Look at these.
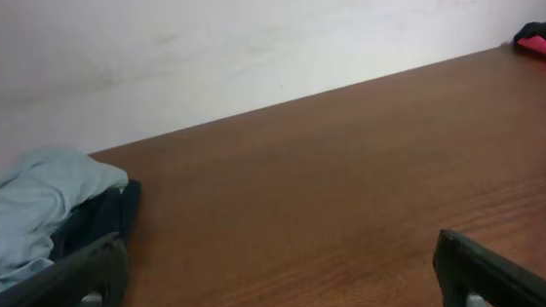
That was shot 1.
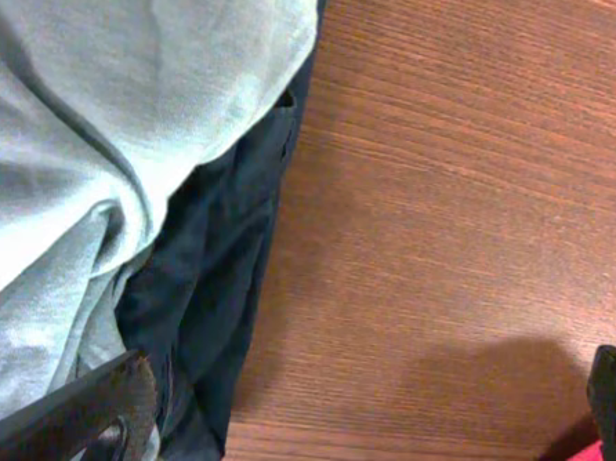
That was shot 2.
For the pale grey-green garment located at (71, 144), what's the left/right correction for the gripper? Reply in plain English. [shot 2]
Looks like 0.081 m left.
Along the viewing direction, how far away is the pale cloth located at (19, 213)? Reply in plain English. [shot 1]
Depth: 0.302 m.
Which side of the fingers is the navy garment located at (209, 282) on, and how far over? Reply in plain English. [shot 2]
Roughly 0.066 m left.
